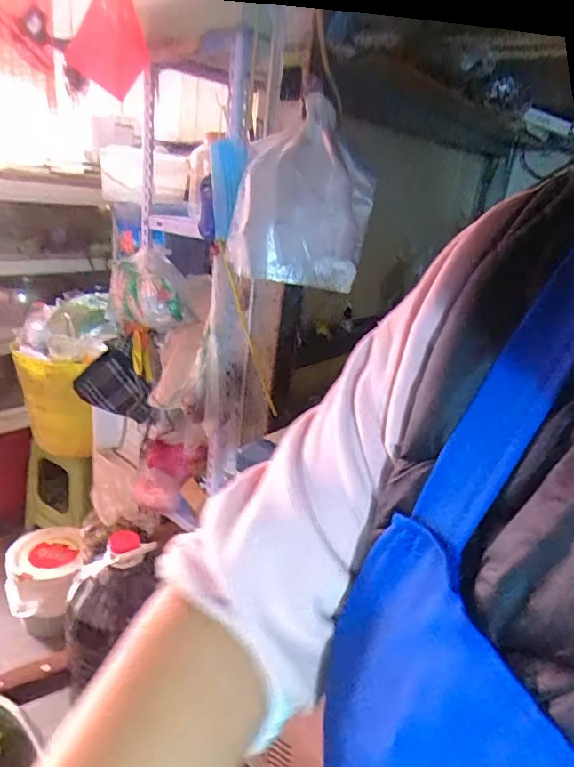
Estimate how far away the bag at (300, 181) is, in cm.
90.2
